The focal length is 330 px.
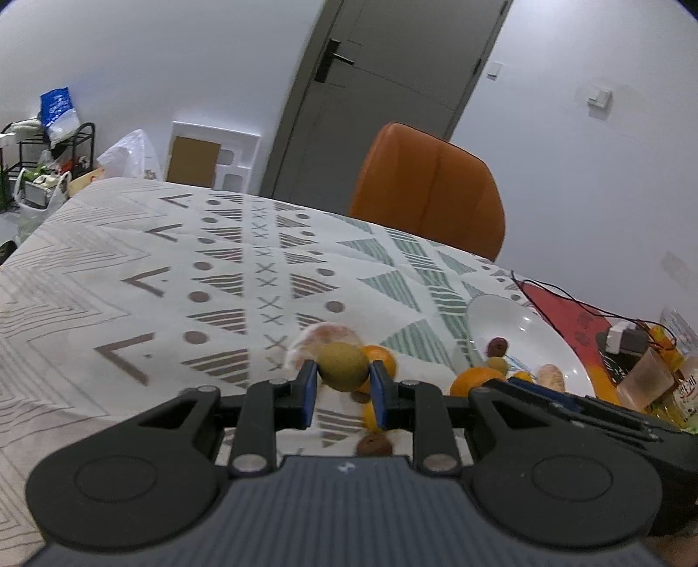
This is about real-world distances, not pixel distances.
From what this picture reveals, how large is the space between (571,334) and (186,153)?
1.65 metres

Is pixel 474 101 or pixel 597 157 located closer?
pixel 597 157

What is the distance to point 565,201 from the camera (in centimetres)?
91.2

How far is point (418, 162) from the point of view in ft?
2.35

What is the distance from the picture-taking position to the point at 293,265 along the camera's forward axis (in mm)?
327

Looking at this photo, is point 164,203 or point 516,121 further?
point 516,121

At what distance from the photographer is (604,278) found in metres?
0.75

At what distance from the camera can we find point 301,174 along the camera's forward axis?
1.59 metres

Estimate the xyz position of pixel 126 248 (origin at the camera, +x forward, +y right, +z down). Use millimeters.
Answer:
(264, -216, -42)

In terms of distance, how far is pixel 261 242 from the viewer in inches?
14.06

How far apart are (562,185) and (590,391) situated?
3.060ft

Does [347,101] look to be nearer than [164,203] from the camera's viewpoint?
No

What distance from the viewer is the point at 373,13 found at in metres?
1.11

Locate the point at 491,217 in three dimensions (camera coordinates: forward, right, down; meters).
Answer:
(0.804, 0.396, -0.199)

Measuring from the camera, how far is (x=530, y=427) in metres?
0.07

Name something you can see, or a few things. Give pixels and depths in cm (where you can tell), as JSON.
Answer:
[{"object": "greenish-yellow fruit", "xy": [342, 366], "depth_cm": 13.7}, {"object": "orange", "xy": [384, 358]}, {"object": "desk", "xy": [131, 270], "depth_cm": 24.5}]

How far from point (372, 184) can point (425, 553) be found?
0.66 m

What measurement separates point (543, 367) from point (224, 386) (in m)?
0.36
